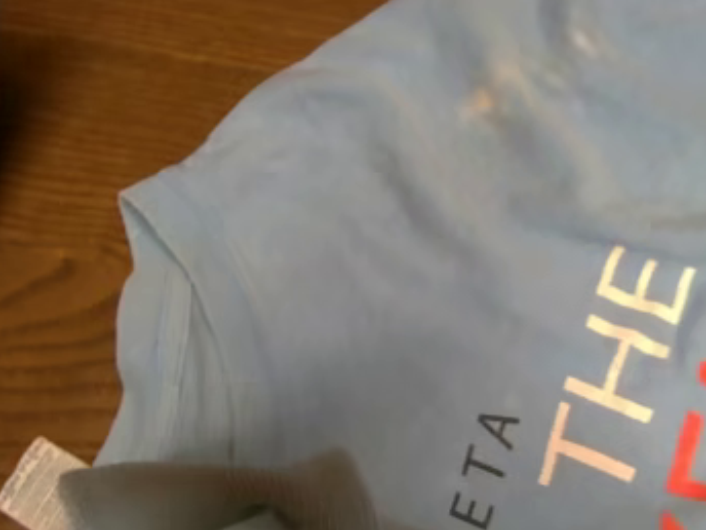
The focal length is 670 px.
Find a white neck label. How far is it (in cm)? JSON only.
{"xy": [40, 487], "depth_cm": 22.6}
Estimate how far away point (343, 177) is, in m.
0.250
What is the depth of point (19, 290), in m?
0.242
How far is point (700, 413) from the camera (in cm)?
23.7
